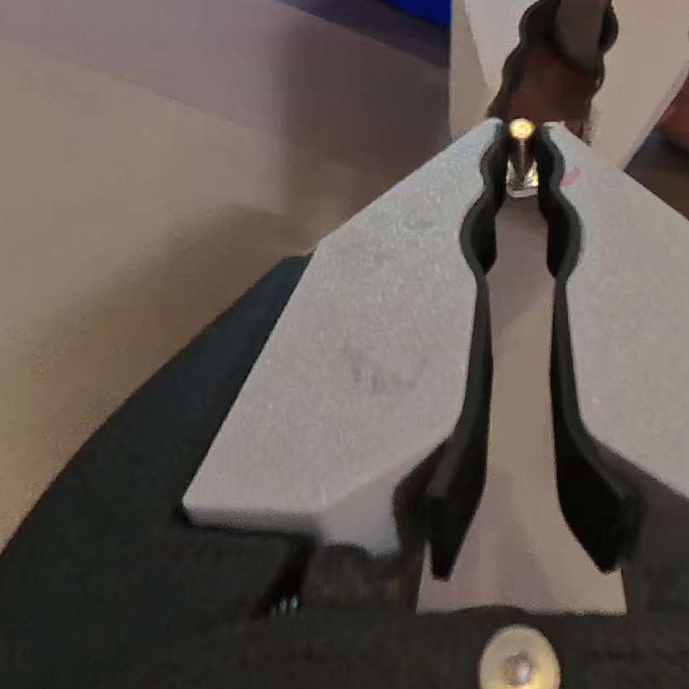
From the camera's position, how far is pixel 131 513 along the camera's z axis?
7.6cm

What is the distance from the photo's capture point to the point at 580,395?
75 millimetres

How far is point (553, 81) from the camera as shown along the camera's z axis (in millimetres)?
229

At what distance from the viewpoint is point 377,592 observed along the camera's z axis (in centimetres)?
6.5

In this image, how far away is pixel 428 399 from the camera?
7.8cm

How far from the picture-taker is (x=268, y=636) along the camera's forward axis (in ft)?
0.199

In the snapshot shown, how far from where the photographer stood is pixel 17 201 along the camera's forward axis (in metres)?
0.224

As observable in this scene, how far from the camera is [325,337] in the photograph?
3.47 inches

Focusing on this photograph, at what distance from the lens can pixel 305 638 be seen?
0.060 meters
